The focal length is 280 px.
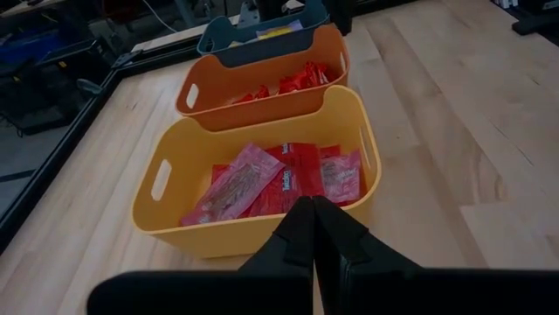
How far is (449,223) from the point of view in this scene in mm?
240

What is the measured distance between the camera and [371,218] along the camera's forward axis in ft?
0.858

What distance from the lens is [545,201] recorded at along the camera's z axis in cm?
23.1

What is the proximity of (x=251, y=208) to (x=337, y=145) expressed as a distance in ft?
0.393

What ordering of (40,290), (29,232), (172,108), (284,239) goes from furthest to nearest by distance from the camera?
(172,108), (29,232), (40,290), (284,239)

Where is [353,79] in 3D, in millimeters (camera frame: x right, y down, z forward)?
(105, -117, 410)

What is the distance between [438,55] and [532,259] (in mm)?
293

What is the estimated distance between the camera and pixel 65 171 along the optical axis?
0.443 metres

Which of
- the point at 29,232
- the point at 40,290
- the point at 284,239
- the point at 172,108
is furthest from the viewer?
the point at 172,108

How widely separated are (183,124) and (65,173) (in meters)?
0.275

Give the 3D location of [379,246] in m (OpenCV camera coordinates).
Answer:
(0.023, 0.020, 0.066)

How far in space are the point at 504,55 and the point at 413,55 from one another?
0.356 ft

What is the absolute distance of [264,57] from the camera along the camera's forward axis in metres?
0.407

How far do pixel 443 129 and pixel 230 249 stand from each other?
0.256 meters

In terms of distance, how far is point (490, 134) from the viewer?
28.8cm

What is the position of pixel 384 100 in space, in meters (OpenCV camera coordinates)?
(0.133, -0.077, 0.363)

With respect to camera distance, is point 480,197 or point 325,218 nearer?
point 325,218

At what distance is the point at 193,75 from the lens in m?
0.393

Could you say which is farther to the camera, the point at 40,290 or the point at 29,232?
the point at 29,232

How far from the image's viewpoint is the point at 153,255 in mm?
297

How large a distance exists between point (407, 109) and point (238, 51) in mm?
241

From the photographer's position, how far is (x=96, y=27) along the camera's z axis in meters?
2.939

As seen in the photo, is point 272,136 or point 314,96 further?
point 272,136
